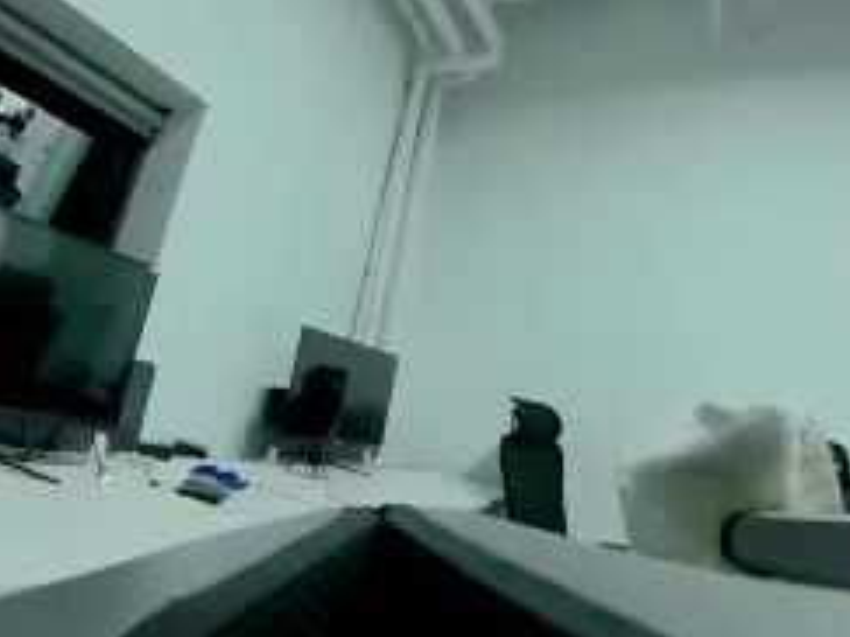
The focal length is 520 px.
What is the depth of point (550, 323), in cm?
222.0
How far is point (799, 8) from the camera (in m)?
2.072
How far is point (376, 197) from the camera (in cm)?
234.8
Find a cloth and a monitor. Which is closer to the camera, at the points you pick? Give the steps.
Cloth: pixel (715, 467), depth ≈ 21.8 cm
Monitor: pixel (341, 379), depth ≈ 174.1 cm
Depths: 21.8 < 174.1
Closer to the camera: cloth
